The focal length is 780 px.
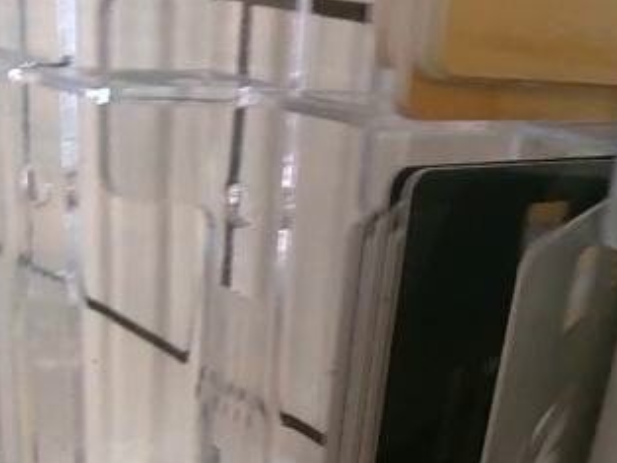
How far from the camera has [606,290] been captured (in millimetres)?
118

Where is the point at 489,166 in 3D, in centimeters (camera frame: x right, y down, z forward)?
(2.3, -0.8, 9.8)

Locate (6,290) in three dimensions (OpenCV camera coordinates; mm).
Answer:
(-111, 22, 293)

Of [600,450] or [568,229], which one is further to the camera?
[600,450]

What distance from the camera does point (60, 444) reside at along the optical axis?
28.6 centimetres

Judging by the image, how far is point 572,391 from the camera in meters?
0.12

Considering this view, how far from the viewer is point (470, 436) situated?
0.11 m

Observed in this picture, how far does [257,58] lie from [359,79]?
31 millimetres

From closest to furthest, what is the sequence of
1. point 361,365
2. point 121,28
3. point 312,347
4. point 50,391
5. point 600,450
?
point 361,365 → point 600,450 → point 312,347 → point 121,28 → point 50,391

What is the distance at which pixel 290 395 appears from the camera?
195mm

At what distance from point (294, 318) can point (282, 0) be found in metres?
0.07

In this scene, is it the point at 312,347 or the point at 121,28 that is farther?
the point at 121,28

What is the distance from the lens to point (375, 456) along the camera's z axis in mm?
103

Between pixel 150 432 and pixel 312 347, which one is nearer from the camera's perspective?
pixel 312 347

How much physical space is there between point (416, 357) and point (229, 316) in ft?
0.36

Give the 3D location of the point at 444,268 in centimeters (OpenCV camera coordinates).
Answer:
(1.7, 0.5, 9.9)

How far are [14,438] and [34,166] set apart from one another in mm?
118

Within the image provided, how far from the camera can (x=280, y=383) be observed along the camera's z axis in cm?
19.7

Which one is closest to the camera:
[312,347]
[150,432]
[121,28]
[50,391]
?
[312,347]

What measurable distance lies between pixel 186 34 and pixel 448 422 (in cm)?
13.0

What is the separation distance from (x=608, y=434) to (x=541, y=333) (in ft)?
0.12

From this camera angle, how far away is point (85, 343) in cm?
26.1

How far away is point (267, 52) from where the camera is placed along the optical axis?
183 millimetres
